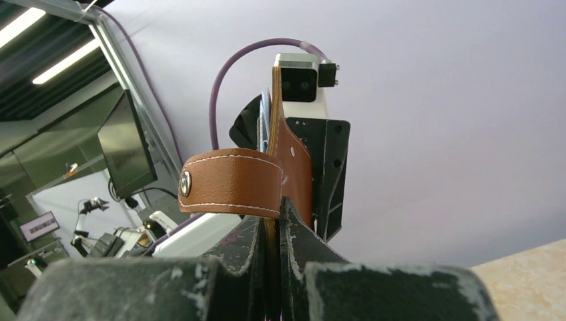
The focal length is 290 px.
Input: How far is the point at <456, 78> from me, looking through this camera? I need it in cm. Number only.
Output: 60.5
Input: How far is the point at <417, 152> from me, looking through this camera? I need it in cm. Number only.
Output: 65.2
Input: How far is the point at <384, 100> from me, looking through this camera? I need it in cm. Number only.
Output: 64.2
